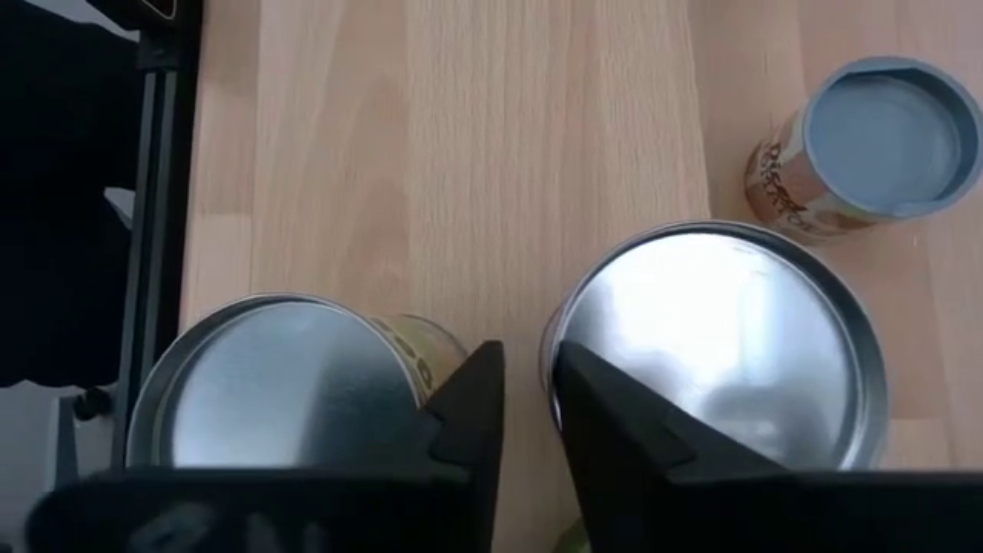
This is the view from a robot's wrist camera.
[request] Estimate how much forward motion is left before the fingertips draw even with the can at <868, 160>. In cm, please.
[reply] 9.6 centimetres forward.
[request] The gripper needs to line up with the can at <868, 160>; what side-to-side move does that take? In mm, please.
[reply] Something like 134 millimetres to the right.
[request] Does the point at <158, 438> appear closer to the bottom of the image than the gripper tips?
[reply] Yes.
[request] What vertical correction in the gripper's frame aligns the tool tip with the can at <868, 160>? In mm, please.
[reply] You'd move 31 millimetres up.
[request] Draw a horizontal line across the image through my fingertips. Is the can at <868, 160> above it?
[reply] Yes.
